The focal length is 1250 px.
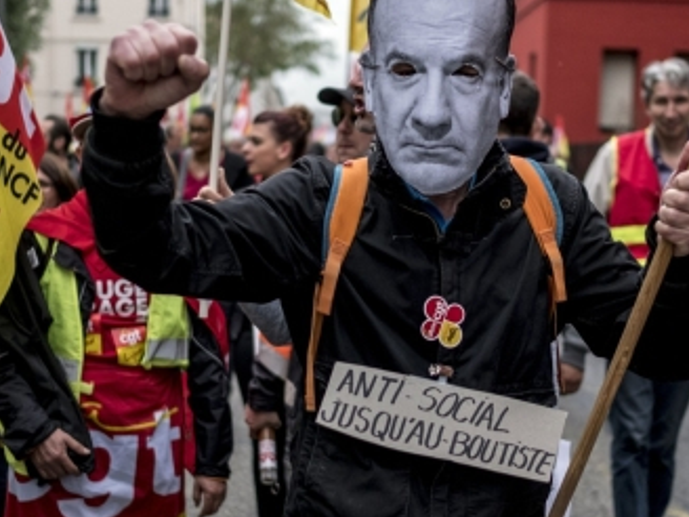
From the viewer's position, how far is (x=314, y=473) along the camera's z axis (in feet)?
7.04

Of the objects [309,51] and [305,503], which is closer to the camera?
[305,503]

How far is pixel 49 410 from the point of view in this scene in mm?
3459

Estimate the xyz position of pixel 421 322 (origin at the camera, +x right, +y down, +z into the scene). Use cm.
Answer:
(13, 11, 212)

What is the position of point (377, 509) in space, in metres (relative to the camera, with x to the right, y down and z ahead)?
(0.05, 0.42, 2.08)

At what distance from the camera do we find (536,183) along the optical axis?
2.24 metres

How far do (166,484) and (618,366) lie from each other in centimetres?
187

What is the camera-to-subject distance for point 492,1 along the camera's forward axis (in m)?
2.16

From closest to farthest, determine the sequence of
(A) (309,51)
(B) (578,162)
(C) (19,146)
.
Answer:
(C) (19,146) → (B) (578,162) → (A) (309,51)

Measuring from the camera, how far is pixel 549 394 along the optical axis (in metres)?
2.24

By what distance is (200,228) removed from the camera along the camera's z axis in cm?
208

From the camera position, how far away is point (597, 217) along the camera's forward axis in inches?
90.9

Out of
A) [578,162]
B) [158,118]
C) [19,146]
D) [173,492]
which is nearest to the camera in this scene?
[158,118]

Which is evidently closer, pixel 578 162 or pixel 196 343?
pixel 196 343

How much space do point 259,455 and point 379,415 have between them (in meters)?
2.67

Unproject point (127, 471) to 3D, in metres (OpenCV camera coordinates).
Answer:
(-0.63, 0.61, 3.60)

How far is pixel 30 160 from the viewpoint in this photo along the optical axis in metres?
3.09

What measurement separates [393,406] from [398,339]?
4.7 inches

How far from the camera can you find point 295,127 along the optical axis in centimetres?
533

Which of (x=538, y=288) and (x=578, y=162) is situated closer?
(x=538, y=288)

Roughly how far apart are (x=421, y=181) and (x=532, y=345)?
0.35m

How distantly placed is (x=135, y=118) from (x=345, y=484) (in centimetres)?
71

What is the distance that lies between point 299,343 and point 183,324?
55.2 inches
